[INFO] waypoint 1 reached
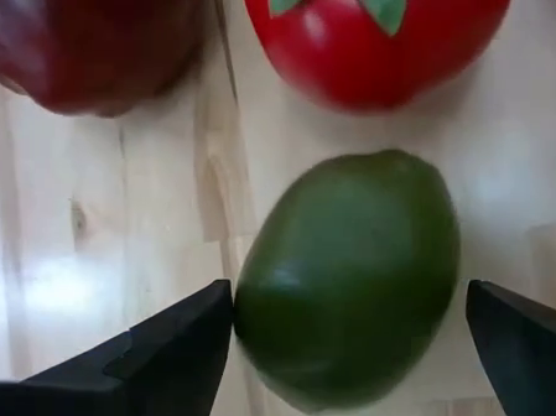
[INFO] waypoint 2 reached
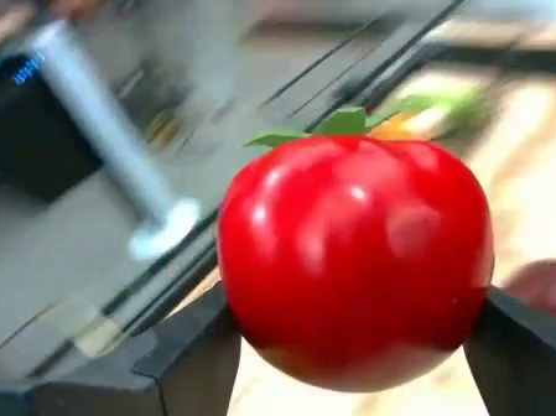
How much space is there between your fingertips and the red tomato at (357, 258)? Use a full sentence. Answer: From the fingertips, the distance to the red tomato at (357, 258) comes to 1.6 inches.
